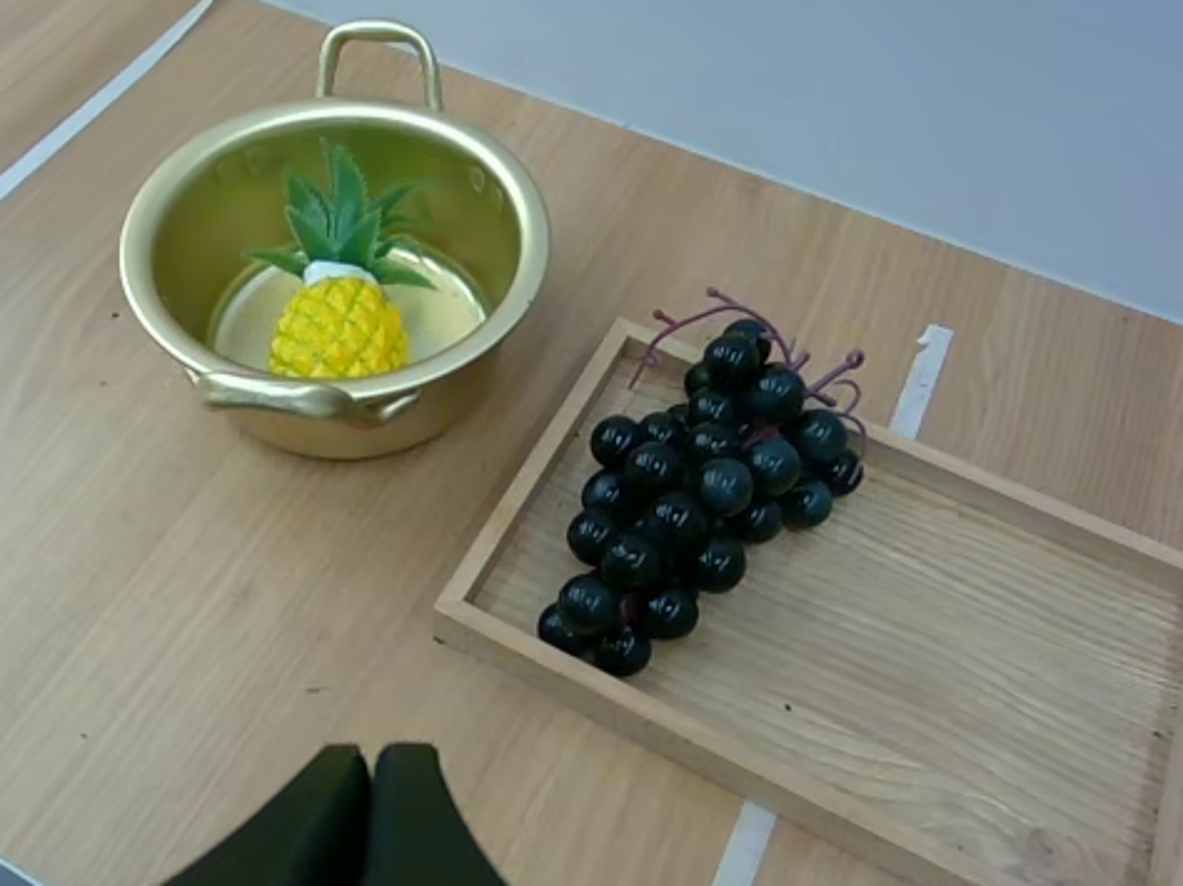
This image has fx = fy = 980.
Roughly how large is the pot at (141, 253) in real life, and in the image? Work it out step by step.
Actual size ≈ 16.0 cm
Edge pixels: (235, 121), (462, 412)
Size in pixels = √((462 - 235)² + (412 - 121)²) = 369 px
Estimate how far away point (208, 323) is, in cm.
43.0
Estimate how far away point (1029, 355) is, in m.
0.446
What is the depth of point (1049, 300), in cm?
46.4
